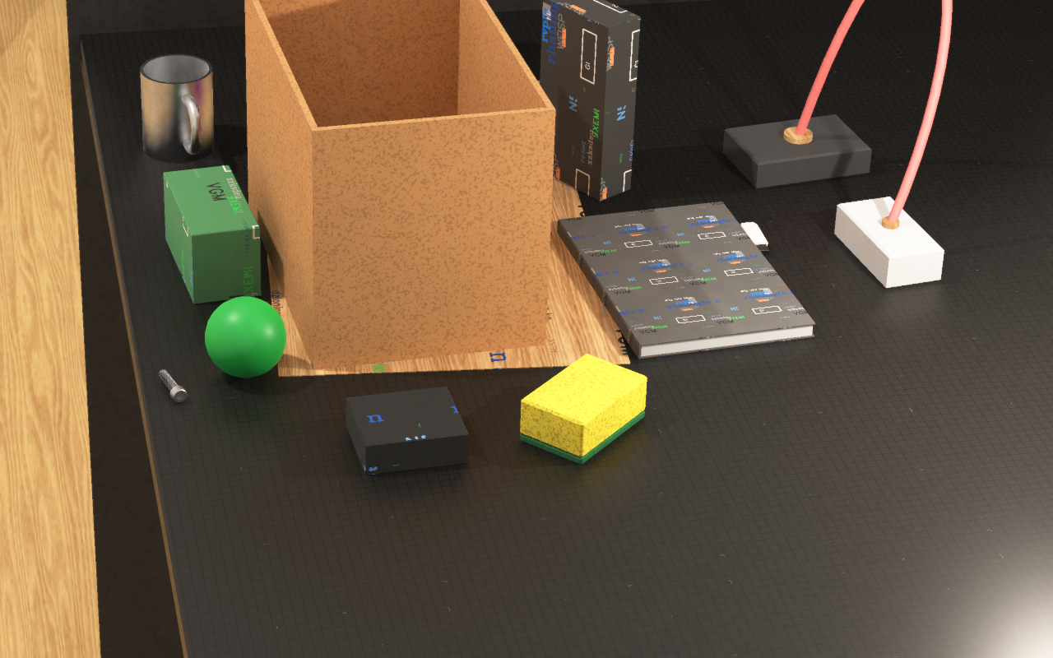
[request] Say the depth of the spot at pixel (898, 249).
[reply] 2.47 metres from the camera.
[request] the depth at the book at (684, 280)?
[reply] I'd estimate 2.45 metres.
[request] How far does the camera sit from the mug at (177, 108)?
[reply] Looks like 2.62 metres.
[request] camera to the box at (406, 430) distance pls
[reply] 2.19 metres.
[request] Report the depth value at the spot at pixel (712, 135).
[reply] The depth is 2.73 metres.
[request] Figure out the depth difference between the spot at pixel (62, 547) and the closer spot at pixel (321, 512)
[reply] It's 1.39 metres deeper.
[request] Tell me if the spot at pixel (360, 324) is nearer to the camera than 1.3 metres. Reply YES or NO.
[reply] NO
